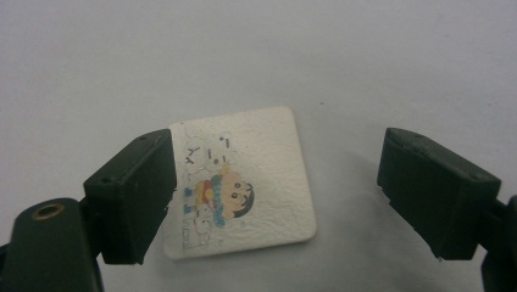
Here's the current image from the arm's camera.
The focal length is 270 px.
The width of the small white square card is 5.1 centimeters.
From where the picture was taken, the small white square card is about 9.9 centimeters away.
